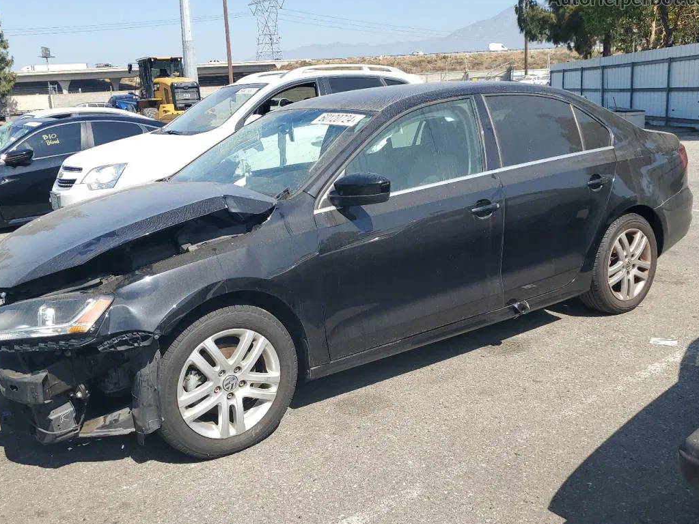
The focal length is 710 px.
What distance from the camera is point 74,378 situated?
128 inches

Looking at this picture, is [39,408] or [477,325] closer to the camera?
[39,408]

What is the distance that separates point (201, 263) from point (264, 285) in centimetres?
34

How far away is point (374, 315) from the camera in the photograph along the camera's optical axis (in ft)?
12.8

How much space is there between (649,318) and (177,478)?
354cm

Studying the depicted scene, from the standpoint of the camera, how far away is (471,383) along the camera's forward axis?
4.27 m

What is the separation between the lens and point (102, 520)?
307cm

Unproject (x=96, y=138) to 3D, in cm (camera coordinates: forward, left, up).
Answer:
(1030, 371, 181)

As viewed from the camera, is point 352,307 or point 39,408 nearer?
point 39,408

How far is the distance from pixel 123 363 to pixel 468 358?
2.28m

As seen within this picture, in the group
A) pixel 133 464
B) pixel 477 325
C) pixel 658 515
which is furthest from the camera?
pixel 477 325

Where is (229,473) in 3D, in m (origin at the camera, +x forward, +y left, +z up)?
(3.39, 0.58, -1.02)

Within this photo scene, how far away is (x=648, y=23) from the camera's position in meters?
37.7

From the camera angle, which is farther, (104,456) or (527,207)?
(527,207)

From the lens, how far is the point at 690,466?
2.41m

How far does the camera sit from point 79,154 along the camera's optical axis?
859 cm

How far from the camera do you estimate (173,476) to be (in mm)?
3398

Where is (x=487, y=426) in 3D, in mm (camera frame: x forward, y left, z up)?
(3744, -728, -870)

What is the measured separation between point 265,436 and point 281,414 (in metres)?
0.14

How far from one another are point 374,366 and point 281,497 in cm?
155

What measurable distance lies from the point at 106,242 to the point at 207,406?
921 millimetres

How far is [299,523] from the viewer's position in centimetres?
299

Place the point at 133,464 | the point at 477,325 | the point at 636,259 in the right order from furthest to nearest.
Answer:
the point at 636,259, the point at 477,325, the point at 133,464
